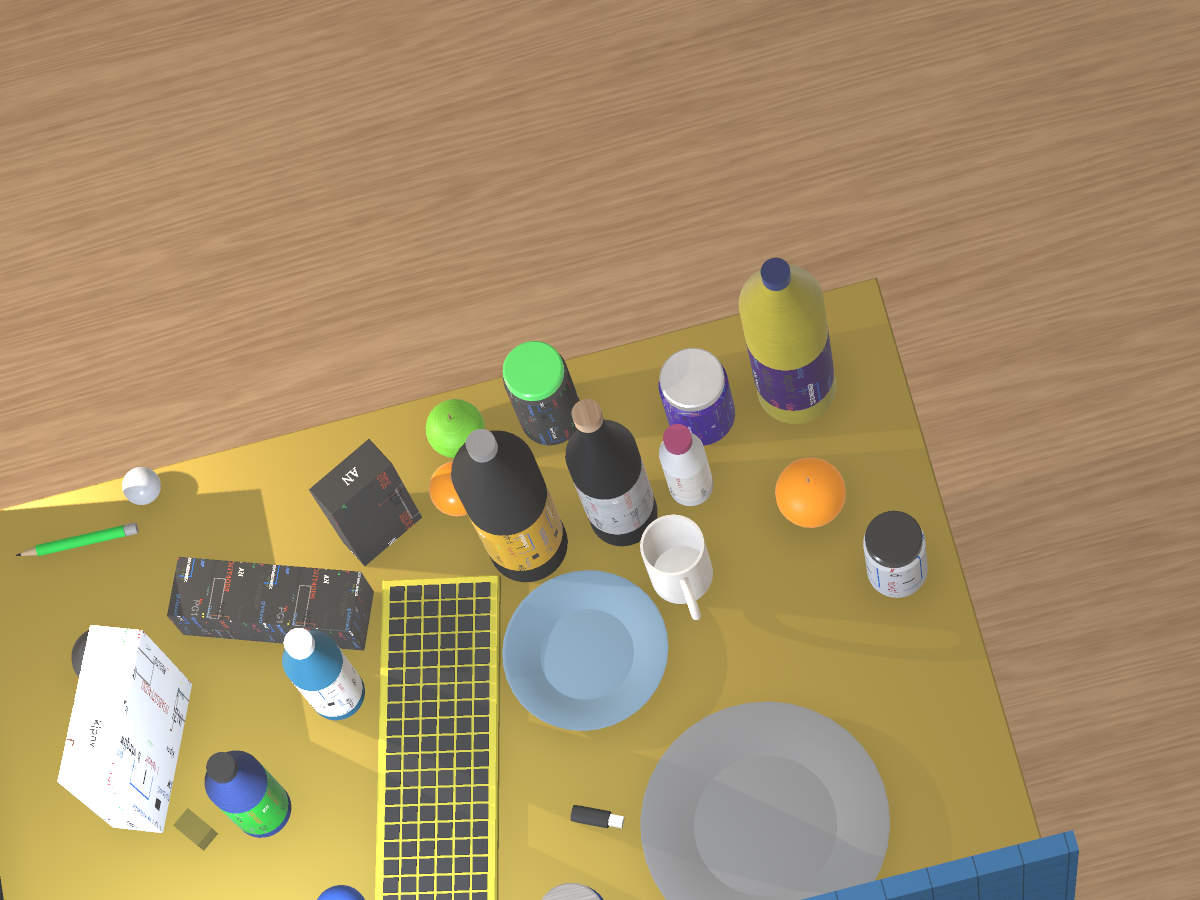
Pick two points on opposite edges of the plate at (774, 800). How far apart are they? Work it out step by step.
True size ~ 25.5 cm
Opposite edges: (643, 800), (887, 800)
Size in pixels = 887 - 643 = 244 px
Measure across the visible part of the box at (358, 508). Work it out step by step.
True size ~ 8.8 cm
Opposite edges: (334, 529), (398, 475)
Size in pixels = sqrt((398 - 334)**2 + (529 - 475)**2) = 84 px
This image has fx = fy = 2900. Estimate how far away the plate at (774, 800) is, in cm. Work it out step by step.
Distance from the camera = focal length * true size / size in pixels = 2900 * 25.5 / 244 = 303.1 cm
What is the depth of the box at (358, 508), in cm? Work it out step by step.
Distance from the camera = focal length * true size / size in pixels = 2900 * 8.8 / 84 = 303.8 cm
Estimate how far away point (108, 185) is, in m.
4.15
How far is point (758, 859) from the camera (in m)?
3.03
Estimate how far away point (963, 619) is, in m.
3.10
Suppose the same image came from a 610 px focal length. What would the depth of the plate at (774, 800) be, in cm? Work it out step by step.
Distance from the camera = focal length * true size / size in pixels = 610 * 25.5 / 244 = 63.8 cm
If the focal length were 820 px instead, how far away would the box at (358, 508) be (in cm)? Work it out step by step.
Distance from the camera = focal length * true size / size in pixels = 820 * 8.8 / 84 = 85.9 cm
